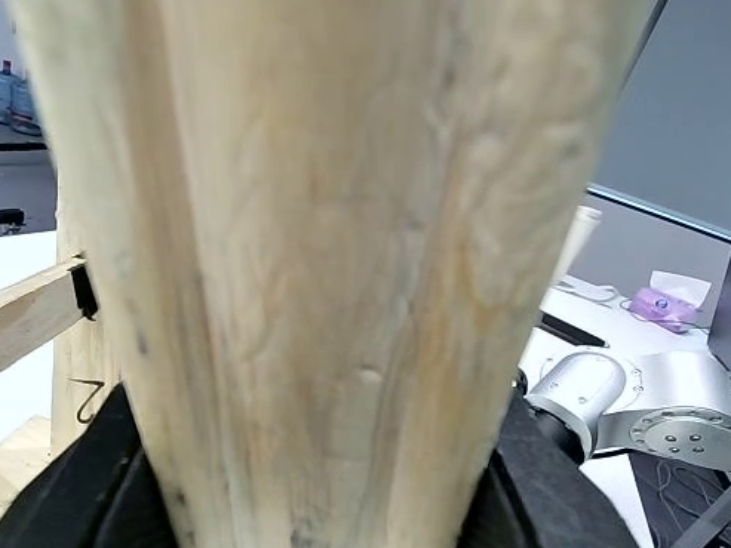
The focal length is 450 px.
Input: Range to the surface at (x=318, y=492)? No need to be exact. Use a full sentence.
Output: From the lens, the surface at (x=318, y=492) is about 58 millimeters away.
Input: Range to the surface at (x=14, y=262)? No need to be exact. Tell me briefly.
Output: The surface at (x=14, y=262) is at a depth of 431 millimeters.
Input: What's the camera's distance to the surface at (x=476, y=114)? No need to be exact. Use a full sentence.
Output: The distance between the lens and the surface at (x=476, y=114) is 44 millimeters.
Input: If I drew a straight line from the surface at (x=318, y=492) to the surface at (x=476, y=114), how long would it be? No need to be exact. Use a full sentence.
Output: Going straight from the surface at (x=318, y=492) to the surface at (x=476, y=114) covers 49 millimeters.
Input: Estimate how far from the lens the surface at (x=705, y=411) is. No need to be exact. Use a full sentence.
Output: The z-distance from the camera to the surface at (x=705, y=411) is 299 millimeters.
